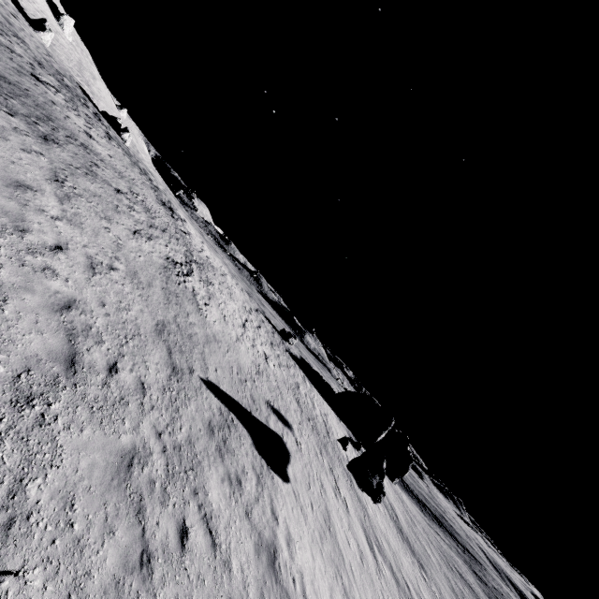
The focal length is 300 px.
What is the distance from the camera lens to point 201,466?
28.0ft

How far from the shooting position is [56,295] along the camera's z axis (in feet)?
24.2

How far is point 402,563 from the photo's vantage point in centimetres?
2591

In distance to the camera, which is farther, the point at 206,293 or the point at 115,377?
the point at 206,293

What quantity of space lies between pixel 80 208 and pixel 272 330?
25556mm

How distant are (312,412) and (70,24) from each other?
80.3 m

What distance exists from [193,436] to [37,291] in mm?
5604

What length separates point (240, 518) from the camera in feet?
28.4

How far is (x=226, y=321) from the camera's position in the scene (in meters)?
19.5

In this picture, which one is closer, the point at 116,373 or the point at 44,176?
the point at 116,373

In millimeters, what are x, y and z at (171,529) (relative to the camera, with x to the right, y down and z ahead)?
(-2689, 4837, 6305)

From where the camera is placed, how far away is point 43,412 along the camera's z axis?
5.36 meters

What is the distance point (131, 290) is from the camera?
36.1 feet

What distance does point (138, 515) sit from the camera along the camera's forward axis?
5.81m

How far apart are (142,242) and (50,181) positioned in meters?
4.66

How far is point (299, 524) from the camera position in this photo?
11.9m

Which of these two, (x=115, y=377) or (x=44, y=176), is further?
(x=44, y=176)

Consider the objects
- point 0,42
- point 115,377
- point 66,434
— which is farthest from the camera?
point 0,42

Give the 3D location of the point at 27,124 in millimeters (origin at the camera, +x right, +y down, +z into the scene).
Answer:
(-10092, -6514, 11117)

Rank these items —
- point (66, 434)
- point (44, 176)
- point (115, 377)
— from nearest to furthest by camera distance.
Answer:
1. point (66, 434)
2. point (115, 377)
3. point (44, 176)

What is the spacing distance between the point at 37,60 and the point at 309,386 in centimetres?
3436

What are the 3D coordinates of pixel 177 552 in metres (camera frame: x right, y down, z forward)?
(-2.48, 5.13, 6.07)

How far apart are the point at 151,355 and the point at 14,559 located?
241 inches
